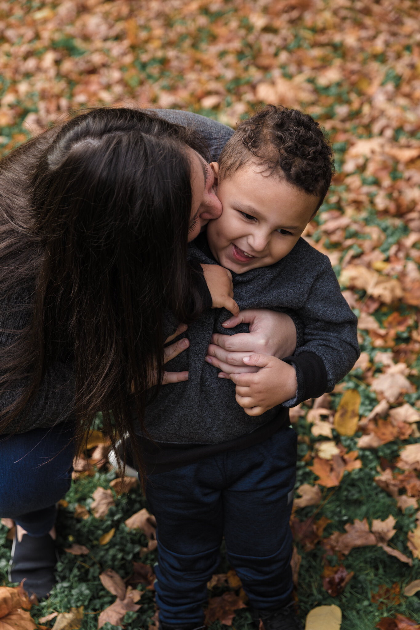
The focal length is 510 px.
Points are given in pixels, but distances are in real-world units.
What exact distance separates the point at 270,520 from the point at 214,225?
1.03 m

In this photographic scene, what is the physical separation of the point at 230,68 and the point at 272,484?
4.29 meters

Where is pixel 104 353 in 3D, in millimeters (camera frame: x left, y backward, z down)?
(305, -1458, 110)

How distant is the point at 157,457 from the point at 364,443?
1.11m

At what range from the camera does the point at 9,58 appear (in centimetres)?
529

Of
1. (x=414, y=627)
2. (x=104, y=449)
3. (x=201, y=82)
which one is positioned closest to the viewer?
(x=414, y=627)

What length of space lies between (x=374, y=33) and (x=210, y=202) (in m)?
4.54

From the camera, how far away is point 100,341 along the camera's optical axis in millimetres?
1447

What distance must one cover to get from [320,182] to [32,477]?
4.51 ft

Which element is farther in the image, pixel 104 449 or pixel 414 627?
pixel 104 449

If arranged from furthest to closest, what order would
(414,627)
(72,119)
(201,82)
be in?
(201,82) → (414,627) → (72,119)

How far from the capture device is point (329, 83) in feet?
14.9

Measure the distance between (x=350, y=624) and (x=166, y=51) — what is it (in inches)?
203

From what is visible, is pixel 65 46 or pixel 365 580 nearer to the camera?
pixel 365 580

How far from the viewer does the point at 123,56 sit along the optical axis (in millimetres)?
5160

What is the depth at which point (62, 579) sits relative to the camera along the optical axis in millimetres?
2092

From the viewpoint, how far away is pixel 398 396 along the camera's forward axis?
2521 millimetres

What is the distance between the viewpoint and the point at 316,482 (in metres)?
2.25

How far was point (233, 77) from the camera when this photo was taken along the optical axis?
15.6 feet

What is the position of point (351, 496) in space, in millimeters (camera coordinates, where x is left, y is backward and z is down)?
(-623, -2229, 800)

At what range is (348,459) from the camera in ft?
7.63

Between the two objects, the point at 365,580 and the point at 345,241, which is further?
the point at 345,241

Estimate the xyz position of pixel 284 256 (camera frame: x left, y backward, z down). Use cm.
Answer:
(-25, -169, -19)
